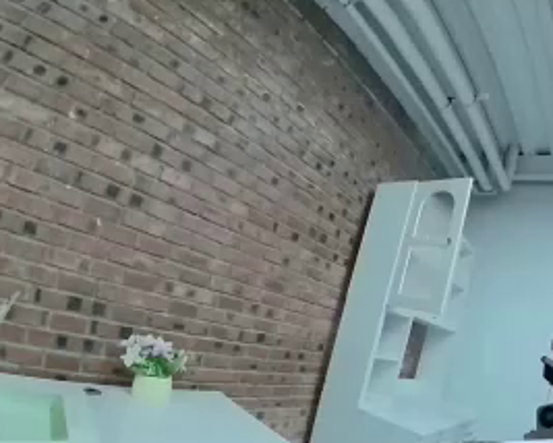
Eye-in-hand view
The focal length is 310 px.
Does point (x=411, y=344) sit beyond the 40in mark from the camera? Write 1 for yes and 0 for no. 1
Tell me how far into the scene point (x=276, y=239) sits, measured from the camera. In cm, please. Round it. About 139cm from the camera.
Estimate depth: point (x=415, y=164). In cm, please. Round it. It's 208cm away.
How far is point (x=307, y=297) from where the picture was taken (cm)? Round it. Somewhere near 148cm.
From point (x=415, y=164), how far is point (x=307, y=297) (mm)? Around 1270mm, point to point.
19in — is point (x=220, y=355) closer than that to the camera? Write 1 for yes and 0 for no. 0
